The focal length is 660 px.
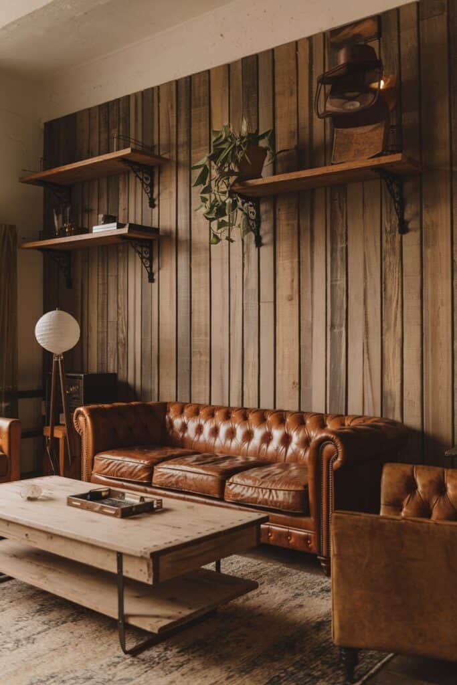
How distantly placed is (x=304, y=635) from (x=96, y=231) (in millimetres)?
3504

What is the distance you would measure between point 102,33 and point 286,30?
1.62 meters

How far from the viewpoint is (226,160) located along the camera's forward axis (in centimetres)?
440

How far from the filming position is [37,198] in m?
6.06

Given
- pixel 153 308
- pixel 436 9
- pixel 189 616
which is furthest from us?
pixel 153 308

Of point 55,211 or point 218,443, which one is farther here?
point 55,211

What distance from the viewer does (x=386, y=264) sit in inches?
157

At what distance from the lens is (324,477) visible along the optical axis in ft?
10.5

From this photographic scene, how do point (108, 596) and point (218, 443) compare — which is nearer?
point (108, 596)

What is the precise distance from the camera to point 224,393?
4750mm

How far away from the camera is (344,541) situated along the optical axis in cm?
212

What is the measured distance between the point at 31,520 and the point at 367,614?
141 cm

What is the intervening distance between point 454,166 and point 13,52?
12.4 ft

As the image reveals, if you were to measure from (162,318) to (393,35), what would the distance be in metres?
2.54

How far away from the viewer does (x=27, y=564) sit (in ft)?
9.82

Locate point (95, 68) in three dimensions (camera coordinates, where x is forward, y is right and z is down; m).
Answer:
(5.66, -1.15, -2.36)

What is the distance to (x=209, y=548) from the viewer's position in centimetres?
256

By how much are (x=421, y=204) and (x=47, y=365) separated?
364 cm

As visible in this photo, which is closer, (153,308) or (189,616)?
(189,616)

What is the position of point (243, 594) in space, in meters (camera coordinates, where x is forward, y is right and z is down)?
(2.69, 0.06, 1.03)

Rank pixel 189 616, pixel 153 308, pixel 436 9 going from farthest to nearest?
pixel 153 308, pixel 436 9, pixel 189 616

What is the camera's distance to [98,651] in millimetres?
2453

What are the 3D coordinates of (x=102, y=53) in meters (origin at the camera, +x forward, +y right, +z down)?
(5.53, -1.06, -2.43)
